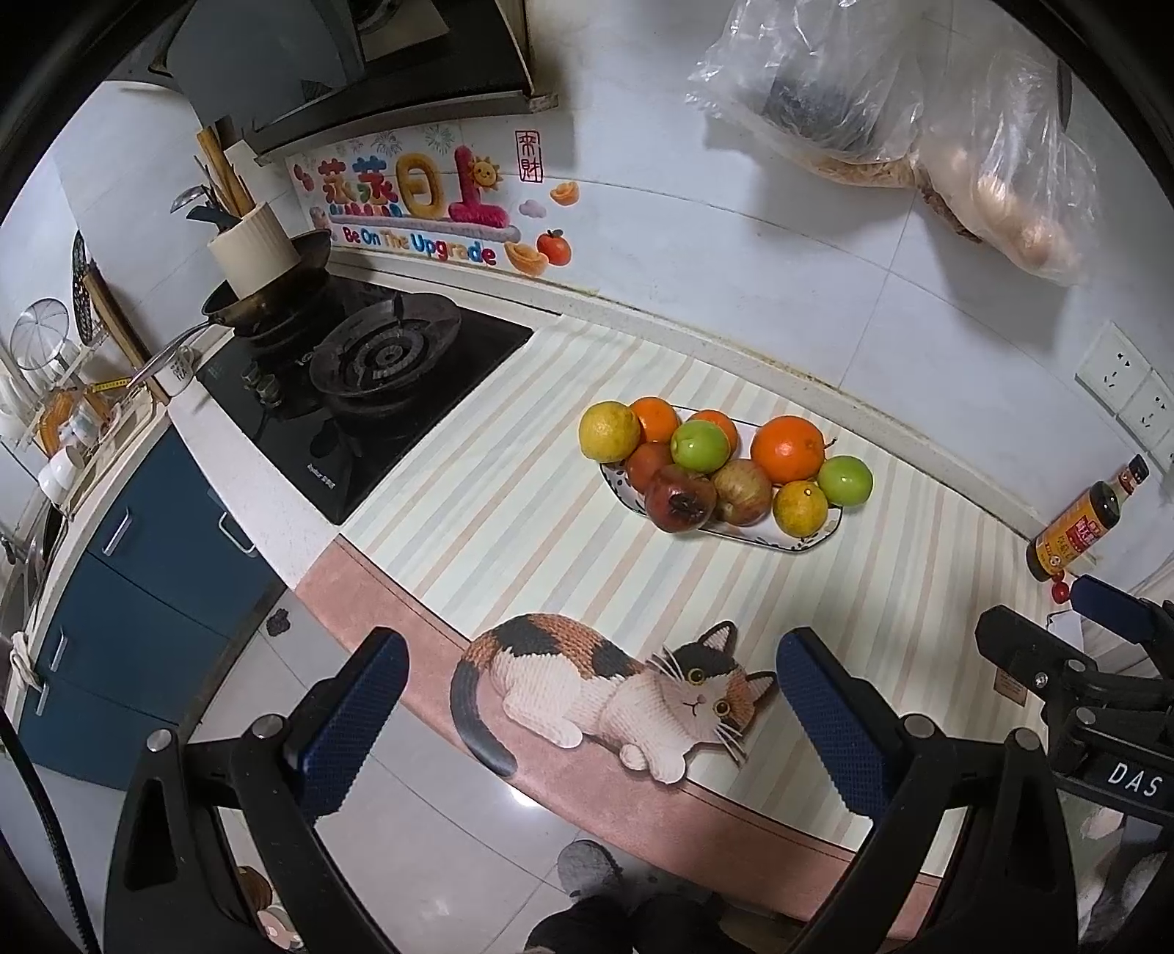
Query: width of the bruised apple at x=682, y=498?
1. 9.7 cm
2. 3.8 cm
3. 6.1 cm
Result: 3.
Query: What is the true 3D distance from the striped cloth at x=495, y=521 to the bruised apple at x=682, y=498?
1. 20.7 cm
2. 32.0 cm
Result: 1.
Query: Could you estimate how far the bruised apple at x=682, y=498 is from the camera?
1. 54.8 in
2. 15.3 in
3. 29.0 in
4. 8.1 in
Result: 2.
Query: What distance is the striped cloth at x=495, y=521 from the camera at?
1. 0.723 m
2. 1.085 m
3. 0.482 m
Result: 3.
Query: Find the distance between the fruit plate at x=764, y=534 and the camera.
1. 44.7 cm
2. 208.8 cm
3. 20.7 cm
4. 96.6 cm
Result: 1.
